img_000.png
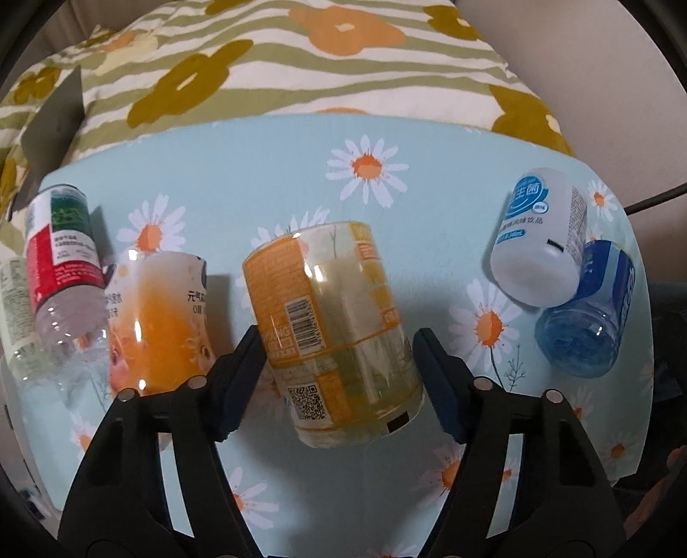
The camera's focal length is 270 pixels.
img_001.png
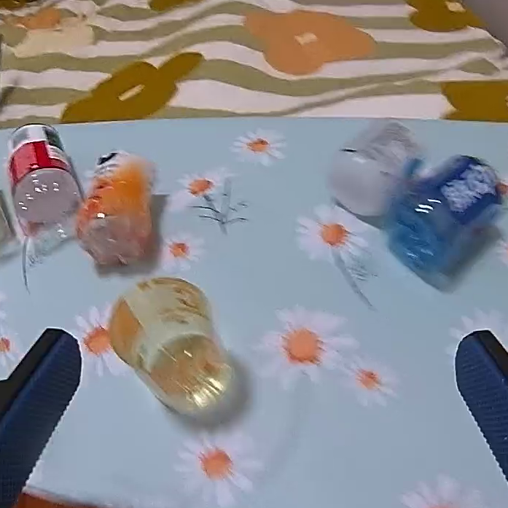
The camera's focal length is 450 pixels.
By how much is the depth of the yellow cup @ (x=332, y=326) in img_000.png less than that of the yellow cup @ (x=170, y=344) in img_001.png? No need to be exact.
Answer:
146mm
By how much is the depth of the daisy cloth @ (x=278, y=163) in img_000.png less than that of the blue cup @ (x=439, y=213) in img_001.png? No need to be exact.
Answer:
144mm
